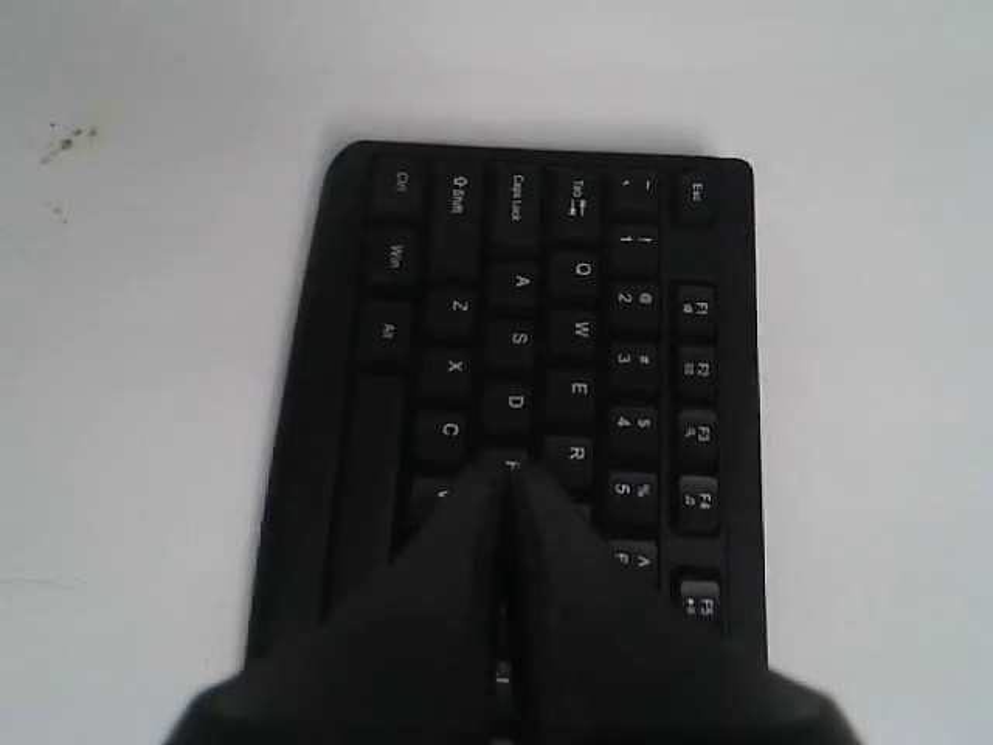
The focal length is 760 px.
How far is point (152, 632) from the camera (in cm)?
22.5
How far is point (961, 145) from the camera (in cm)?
26.8
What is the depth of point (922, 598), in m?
0.23
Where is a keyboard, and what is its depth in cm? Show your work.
Position in the image: (515, 303)
Opposite edges: (283, 399), (757, 402)
Size in pixels = sqrt((757 - 283)^2 + (402 - 399)^2) = 474 px
True size ≈ 14.3 cm
Distance = focal length * true size / size in pixels = 760 * 14.3 / 474 = 22.9 cm
